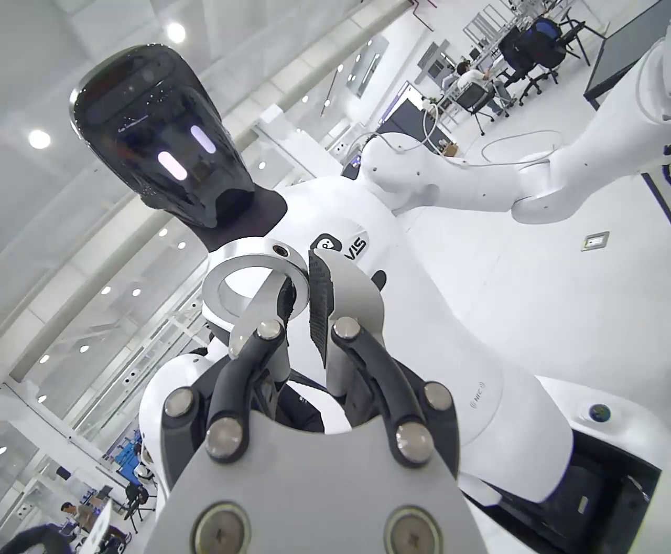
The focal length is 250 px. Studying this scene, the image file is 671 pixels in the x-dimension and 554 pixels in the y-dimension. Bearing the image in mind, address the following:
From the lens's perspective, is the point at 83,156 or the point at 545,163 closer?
the point at 545,163

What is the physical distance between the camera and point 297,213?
1.061ft

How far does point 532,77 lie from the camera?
338.6 centimetres

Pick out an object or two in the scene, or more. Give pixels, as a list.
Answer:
- metal ring (213, 286)

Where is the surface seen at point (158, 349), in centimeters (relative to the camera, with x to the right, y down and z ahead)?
(-371.9, 186.1, 576.5)

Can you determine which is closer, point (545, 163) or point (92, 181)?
point (545, 163)

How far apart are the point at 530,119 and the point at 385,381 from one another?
4411mm

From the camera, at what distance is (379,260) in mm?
296

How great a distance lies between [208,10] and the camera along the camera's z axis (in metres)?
3.239

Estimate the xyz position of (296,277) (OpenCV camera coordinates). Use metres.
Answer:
(-0.012, 0.004, 0.121)

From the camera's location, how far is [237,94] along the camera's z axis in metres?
4.648

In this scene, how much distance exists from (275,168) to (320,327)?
6.065 meters

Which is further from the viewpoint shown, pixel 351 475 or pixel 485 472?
pixel 485 472

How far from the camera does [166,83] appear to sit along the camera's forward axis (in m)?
0.279

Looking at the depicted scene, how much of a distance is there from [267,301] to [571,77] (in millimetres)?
4840

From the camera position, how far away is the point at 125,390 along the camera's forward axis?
17.583 ft

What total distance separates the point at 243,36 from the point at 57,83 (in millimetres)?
2771

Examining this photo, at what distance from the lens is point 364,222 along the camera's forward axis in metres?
0.303
